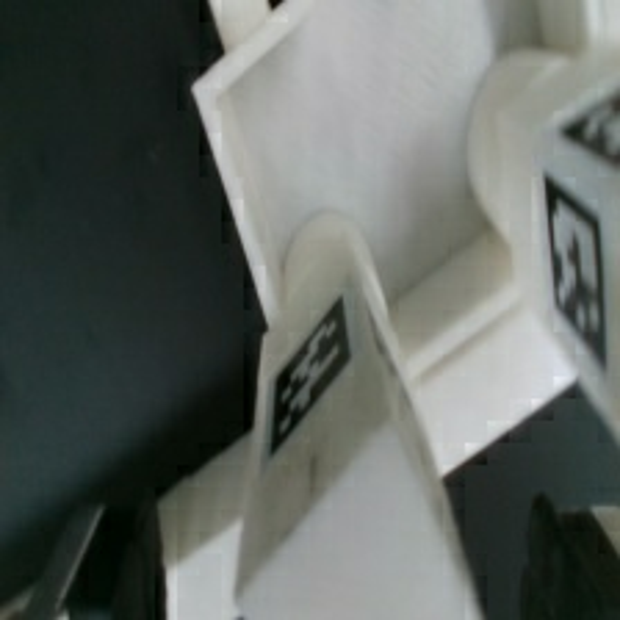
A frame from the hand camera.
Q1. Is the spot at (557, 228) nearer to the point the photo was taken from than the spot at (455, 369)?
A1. yes

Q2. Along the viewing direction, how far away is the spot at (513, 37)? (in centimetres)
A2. 14.1

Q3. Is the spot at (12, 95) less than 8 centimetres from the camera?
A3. no

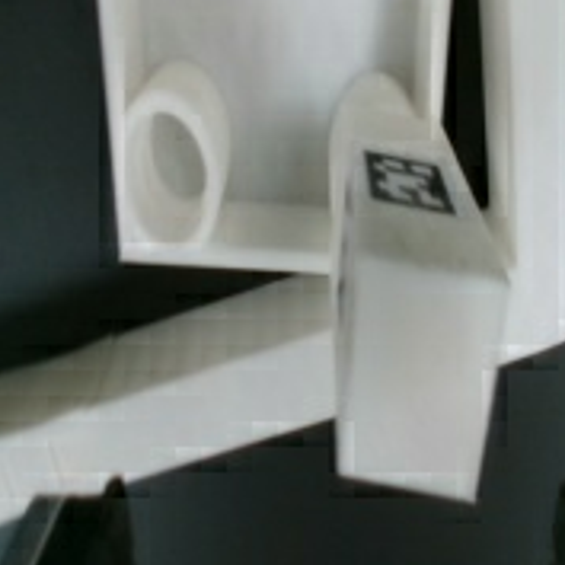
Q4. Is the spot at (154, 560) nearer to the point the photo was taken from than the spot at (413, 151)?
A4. no

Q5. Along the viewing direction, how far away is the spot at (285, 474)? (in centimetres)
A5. 22.0

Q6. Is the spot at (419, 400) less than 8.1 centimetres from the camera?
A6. no

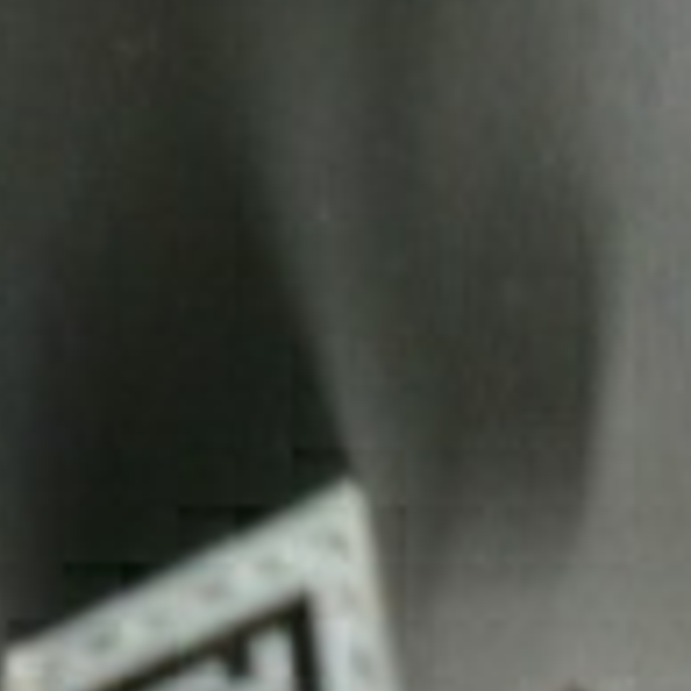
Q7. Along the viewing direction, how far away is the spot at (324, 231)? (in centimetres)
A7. 8.9

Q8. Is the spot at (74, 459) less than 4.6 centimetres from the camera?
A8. no

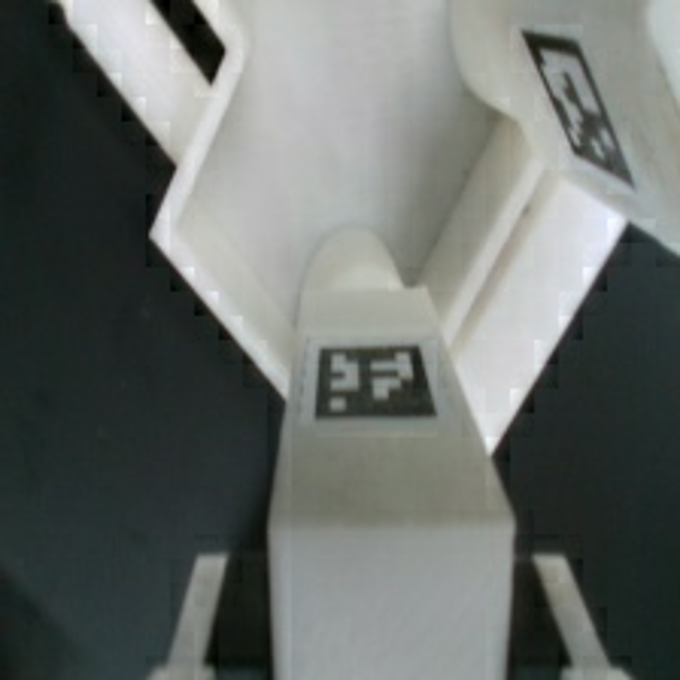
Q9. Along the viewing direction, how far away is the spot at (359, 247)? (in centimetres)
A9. 14.7

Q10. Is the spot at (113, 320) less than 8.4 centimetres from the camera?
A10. no

